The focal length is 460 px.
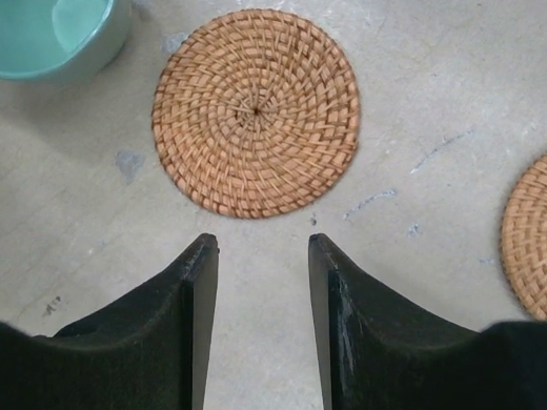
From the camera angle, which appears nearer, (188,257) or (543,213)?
(188,257)

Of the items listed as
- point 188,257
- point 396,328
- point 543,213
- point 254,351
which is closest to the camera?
point 396,328

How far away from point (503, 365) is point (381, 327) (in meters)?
0.041

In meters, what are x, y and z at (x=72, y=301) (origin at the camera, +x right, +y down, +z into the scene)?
(-0.109, 0.052, 0.246)

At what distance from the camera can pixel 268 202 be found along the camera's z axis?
228mm

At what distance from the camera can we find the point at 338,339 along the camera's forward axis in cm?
8.7

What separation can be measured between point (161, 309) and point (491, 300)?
18.5cm

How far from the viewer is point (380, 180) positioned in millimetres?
226

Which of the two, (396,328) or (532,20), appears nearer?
(396,328)

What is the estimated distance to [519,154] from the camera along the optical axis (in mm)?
218

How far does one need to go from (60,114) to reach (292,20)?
0.446ft

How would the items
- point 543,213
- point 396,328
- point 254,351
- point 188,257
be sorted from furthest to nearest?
point 254,351 → point 543,213 → point 188,257 → point 396,328

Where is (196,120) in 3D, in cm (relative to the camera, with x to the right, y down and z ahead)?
(-4.0, -4.3, 23.3)

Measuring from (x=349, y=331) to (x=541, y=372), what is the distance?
0.149ft

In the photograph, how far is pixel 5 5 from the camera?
223 mm

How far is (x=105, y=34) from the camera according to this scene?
189 millimetres

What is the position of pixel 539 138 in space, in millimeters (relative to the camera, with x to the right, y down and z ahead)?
(126, -32, 217)

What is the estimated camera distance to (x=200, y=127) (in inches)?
9.15

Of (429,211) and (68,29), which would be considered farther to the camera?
(68,29)

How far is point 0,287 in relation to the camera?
252 millimetres

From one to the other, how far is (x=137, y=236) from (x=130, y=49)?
0.100 metres

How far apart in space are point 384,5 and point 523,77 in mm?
75

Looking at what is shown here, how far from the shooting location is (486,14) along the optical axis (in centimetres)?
22.0
